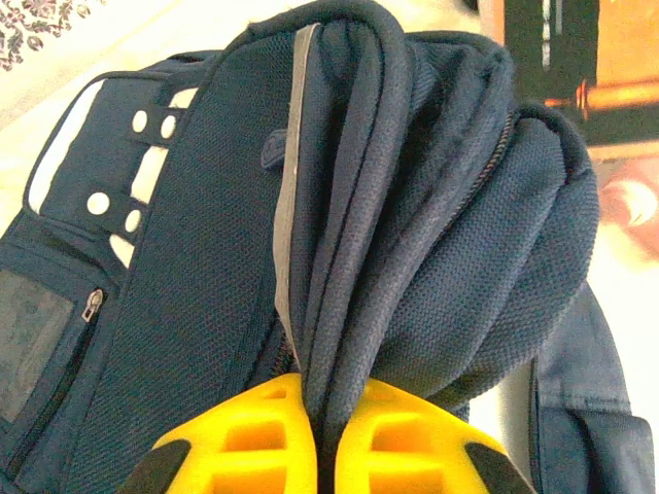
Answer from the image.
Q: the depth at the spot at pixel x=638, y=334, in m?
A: About 0.283m.
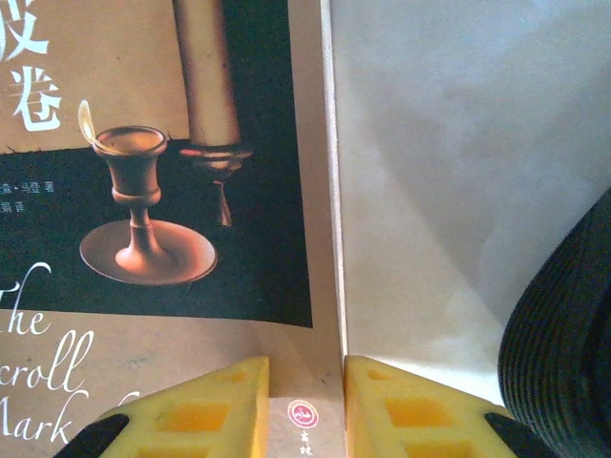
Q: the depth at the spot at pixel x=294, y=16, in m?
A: About 0.068m.
